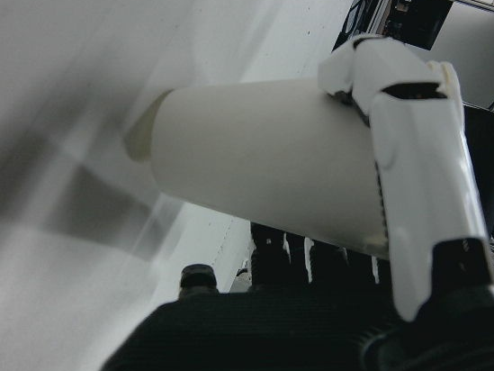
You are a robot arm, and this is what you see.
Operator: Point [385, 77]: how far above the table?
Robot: roughly 3.6in
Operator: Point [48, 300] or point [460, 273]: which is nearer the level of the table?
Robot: point [48, 300]
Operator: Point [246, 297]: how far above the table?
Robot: roughly 3.1in
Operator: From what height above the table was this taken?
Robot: roughly 3.6in
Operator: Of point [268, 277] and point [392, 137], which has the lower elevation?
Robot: point [268, 277]
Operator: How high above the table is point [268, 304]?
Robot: roughly 3.4in
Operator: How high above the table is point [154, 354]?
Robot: roughly 2.7in
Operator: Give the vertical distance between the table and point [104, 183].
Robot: roughly 0.0in
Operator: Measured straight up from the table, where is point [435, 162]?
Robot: roughly 4.2in
